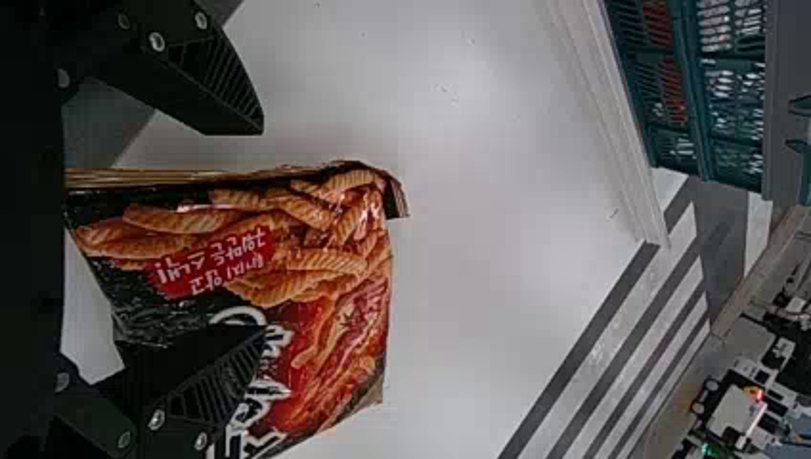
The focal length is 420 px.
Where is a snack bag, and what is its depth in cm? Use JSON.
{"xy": [257, 249], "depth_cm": 19.2}
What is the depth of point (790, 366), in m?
7.362
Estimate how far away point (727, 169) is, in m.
0.460
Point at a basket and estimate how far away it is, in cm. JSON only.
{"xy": [691, 43], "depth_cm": 32.2}
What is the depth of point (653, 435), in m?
5.497
